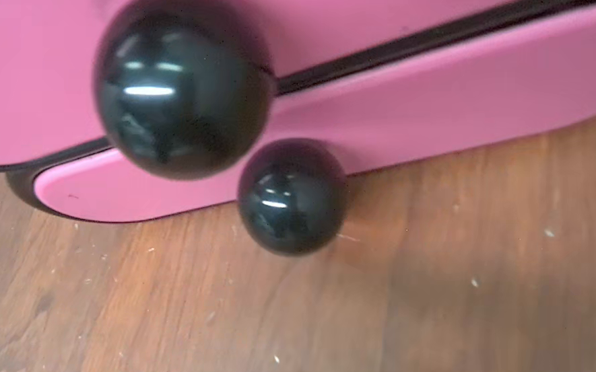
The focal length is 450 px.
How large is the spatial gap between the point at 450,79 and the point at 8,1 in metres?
0.090

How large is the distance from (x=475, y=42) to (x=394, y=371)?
0.085 metres

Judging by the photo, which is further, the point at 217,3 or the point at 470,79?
the point at 470,79

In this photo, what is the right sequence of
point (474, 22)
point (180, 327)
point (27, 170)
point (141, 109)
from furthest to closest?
point (180, 327), point (27, 170), point (474, 22), point (141, 109)

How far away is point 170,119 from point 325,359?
0.099m

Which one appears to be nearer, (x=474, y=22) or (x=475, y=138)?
(x=474, y=22)

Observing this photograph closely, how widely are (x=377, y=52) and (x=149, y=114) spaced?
5.1 centimetres

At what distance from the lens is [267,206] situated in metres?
0.114

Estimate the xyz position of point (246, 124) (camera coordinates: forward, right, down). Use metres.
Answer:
(0.071, -0.009, -0.009)

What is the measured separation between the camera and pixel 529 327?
128mm

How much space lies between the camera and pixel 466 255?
13.7 centimetres

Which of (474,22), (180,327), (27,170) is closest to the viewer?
(474,22)

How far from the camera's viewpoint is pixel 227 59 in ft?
0.218

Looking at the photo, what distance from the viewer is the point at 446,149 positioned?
0.445 ft

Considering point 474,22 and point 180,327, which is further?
point 180,327

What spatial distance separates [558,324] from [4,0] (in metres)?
0.142

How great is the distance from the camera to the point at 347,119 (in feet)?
0.380

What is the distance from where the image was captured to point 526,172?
139mm

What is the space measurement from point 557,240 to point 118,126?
11.7 cm

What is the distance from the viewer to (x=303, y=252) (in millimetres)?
122

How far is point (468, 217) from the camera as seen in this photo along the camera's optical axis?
0.140m

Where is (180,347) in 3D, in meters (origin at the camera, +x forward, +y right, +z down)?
(0.159, -0.043, 0.053)

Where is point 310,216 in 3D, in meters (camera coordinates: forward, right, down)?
(0.115, 0.002, 0.007)
